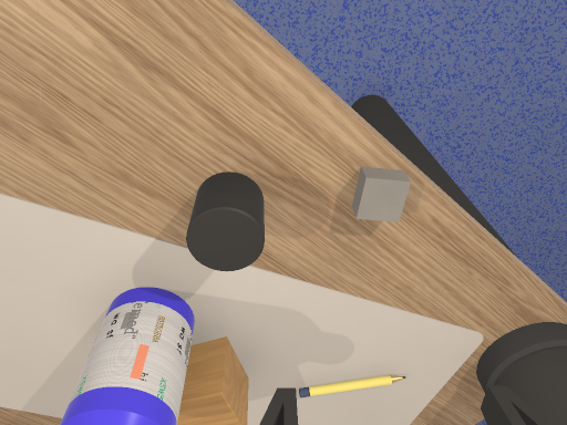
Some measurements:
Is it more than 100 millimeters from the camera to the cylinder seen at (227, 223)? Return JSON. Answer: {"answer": true}
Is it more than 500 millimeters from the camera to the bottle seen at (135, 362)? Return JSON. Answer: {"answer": false}
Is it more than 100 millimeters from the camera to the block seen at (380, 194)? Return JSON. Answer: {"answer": true}
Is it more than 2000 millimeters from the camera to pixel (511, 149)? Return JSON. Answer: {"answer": false}
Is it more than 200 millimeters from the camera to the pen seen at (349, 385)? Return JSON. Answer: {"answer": true}
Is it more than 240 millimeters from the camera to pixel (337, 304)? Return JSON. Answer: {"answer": true}
